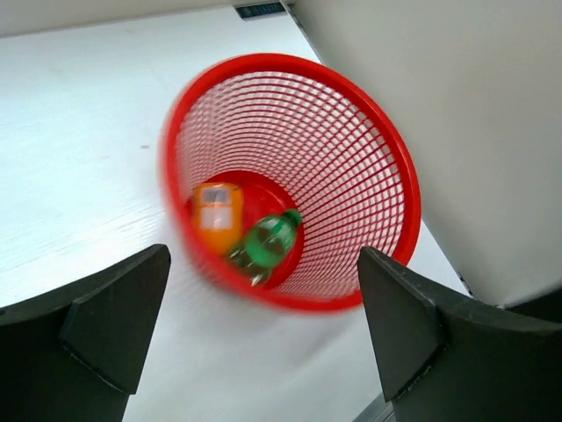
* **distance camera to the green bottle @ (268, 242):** 423 millimetres
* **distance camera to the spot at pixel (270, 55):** 371 millimetres
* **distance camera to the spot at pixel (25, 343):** 66 millimetres
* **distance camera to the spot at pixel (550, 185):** 502 millimetres
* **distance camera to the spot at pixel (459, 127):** 575 millimetres
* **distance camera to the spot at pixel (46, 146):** 436 millimetres
